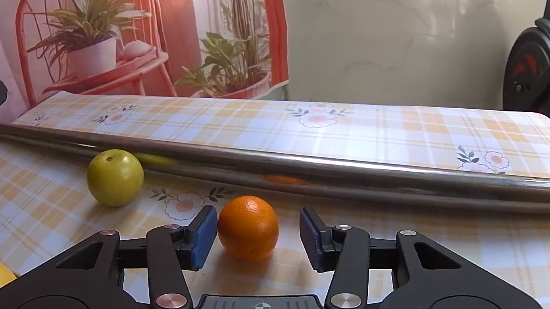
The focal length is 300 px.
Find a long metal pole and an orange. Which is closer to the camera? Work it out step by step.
Long metal pole: pixel (412, 187), depth ≈ 17.2 cm
Orange: pixel (247, 223), depth ≈ 15.2 cm
Depths: 15.2 < 17.2
Closer to the camera: orange
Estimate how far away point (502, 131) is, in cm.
24.4
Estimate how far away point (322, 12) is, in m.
1.13
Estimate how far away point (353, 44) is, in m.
1.16
